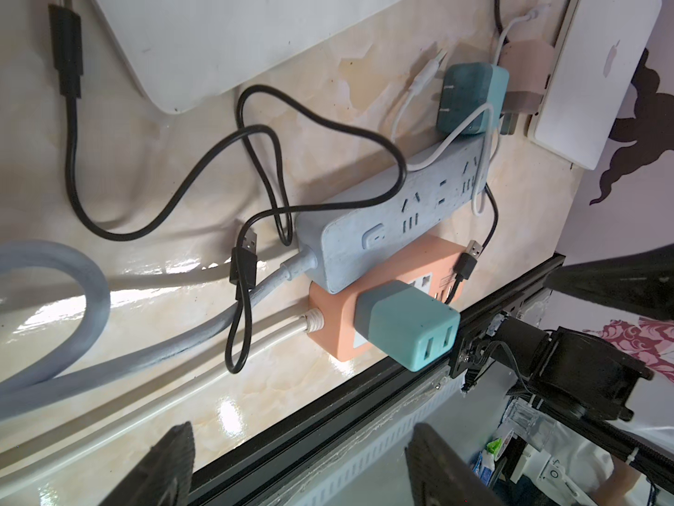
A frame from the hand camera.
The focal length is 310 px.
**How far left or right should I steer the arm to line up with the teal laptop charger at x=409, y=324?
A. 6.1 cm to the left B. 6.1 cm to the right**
B

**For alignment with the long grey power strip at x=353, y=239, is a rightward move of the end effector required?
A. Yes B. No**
A

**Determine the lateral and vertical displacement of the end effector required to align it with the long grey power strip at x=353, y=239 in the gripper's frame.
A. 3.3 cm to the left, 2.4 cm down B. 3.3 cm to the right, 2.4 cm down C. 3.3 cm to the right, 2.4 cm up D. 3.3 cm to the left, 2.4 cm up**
C

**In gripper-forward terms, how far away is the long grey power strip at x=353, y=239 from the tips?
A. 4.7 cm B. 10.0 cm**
B

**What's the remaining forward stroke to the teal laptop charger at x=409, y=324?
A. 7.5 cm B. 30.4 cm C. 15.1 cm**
A

